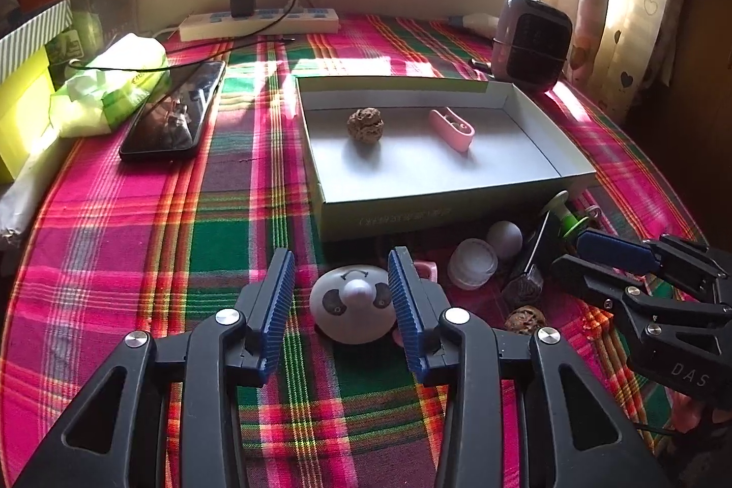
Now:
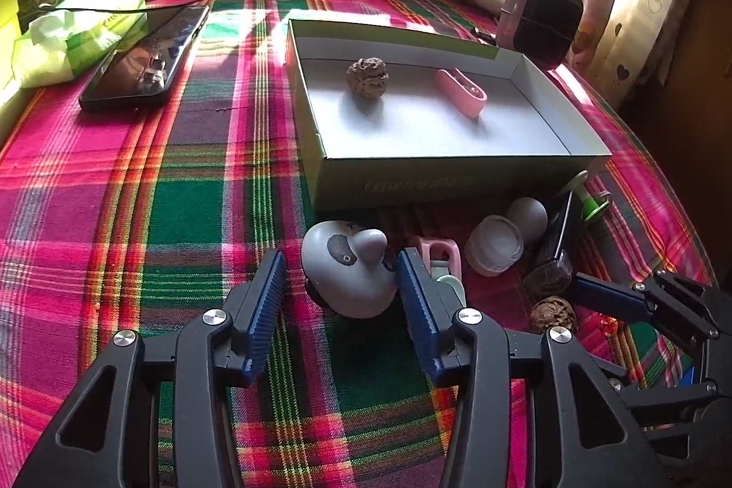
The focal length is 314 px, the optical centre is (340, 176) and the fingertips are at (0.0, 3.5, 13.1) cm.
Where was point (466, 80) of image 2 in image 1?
[456, 117]
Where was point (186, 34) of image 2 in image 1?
[208, 91]
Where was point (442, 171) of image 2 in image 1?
[430, 204]
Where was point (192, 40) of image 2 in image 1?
[213, 97]
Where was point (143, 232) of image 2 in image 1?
[186, 263]
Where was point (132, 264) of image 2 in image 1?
[177, 287]
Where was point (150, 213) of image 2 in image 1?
[191, 248]
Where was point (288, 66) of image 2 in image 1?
[298, 118]
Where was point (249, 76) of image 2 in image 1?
[265, 129]
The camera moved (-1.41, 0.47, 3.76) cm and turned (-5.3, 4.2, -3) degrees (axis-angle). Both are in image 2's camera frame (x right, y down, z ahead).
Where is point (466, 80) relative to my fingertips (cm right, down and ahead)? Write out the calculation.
In image 1: (456, 117)
Lens distortion: too large to triangulate
Estimated depth ≈ 23.5 cm
Right of the camera ≈ 10.3 cm
Down from the camera ≈ -7.9 cm
From the fingertips = (right, down, depth) - fingertips = (10.3, -7.9, 23.5) - (0.0, 3.5, 13.1) = (10.3, -11.4, 10.4) cm
Is that point where the fingertips would close? no
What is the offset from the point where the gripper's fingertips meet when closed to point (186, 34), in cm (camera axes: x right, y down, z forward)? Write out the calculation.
In image 1: (208, 91)
Lens distortion: too large to triangulate
Estimated depth ≈ 22.6 cm
Right of the camera ≈ -13.2 cm
Down from the camera ≈ -12.1 cm
From the fingertips = (right, down, depth) - fingertips = (-13.2, -12.1, 22.6) - (0.0, 3.5, 13.1) = (-13.2, -15.6, 9.5) cm
Is that point where the fingertips would close? no
